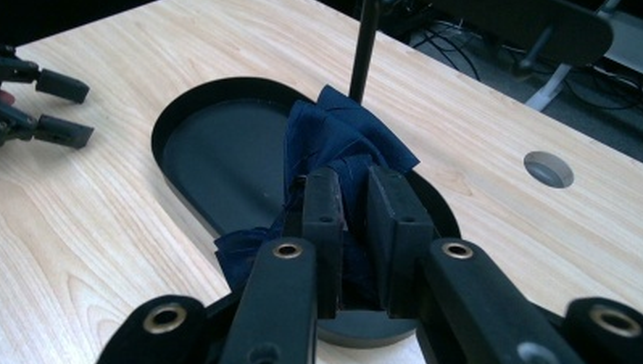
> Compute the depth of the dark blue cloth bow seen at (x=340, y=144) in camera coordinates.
Roughly 13.3 cm from the viewpoint.
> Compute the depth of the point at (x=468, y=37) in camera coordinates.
Roughly 175.2 cm from the viewpoint.
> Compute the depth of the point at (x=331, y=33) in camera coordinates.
Roughly 48.5 cm from the viewpoint.
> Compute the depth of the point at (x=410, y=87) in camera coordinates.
Roughly 42.3 cm from the viewpoint.
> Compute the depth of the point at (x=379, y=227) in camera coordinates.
Roughly 8.8 cm from the viewpoint.
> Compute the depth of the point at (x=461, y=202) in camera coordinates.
Roughly 32.0 cm from the viewpoint.
